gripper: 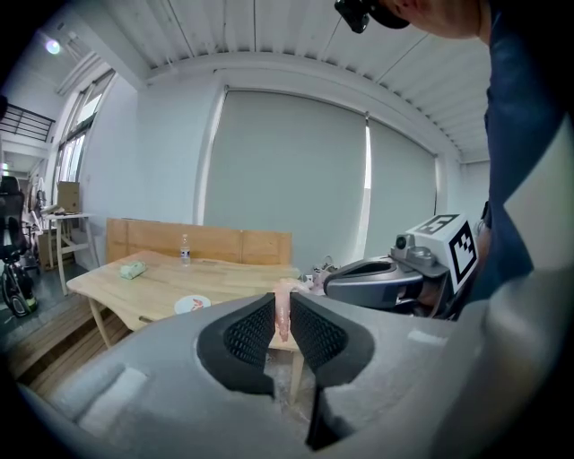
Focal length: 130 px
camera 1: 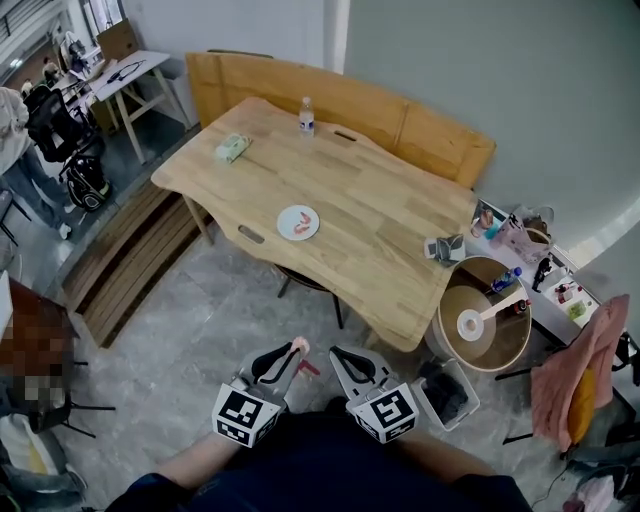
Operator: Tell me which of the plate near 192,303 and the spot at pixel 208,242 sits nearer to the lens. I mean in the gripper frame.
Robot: The plate near 192,303
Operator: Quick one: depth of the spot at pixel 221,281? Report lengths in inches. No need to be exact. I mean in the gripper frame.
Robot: 29 in
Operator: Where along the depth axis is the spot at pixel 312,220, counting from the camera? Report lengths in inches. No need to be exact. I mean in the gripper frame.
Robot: 57 in
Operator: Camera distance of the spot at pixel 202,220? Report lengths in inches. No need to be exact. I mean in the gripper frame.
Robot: 49 in
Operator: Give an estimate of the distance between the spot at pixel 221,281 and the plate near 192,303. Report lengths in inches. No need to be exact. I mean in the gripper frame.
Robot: 10 in
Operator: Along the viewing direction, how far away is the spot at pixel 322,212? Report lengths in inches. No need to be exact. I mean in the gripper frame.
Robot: 57 in
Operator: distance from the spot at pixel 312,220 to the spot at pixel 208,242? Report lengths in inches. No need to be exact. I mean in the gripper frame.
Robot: 41 in
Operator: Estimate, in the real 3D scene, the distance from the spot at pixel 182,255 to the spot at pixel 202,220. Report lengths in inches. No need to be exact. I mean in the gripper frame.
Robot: 20 in
